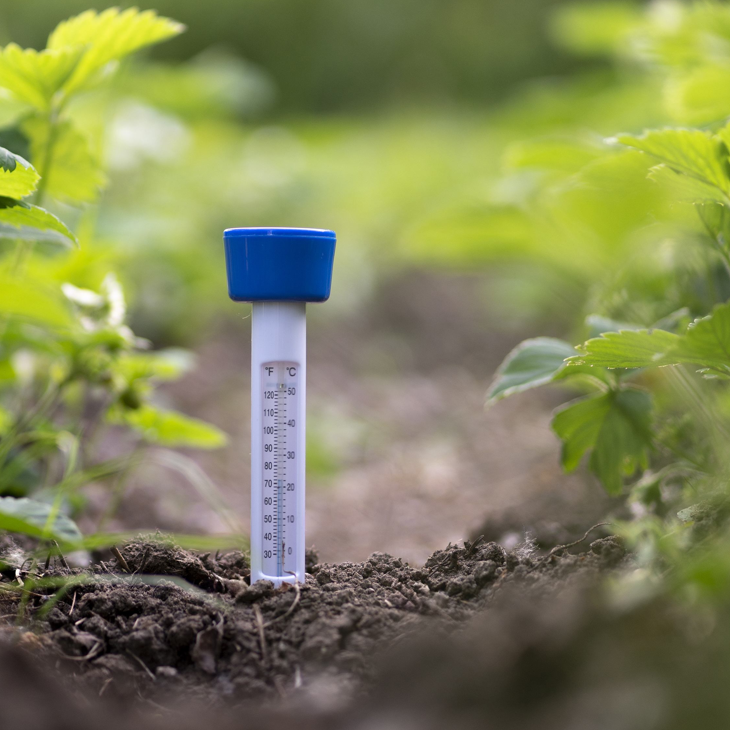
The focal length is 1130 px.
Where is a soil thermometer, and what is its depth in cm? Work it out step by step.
Pixel: (278, 380)
Edge pixels: (278, 227), (278, 585)
Span in pixels = 585 - 227 = 358 px
Physical span ≈ 16.1 cm
Distance = focal length × physical span / span in pixels = 1130 × 16.1 / 358 = 50.8 cm
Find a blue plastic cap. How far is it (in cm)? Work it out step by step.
Pixel: (278, 264)
Edge pixels: (227, 263), (332, 266)
Span in pixels = √((332 - 227)² + (266 - 263)²) = 105 px
Physical span ≈ 4.6 cm
Distance = focal length × physical span / span in pixels = 1130 × 4.6 / 105 = 49.5 cm
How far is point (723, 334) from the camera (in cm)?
42.2
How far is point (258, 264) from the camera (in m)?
0.491
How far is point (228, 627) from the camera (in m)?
0.466
